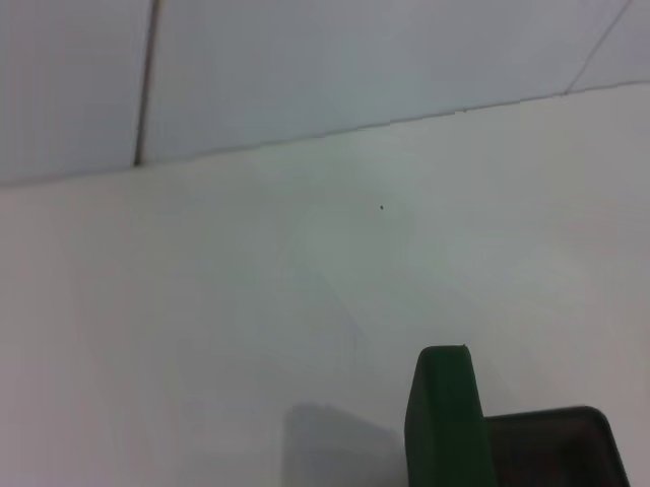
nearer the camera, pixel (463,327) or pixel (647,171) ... Pixel (463,327)
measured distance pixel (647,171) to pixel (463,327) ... 27 cm
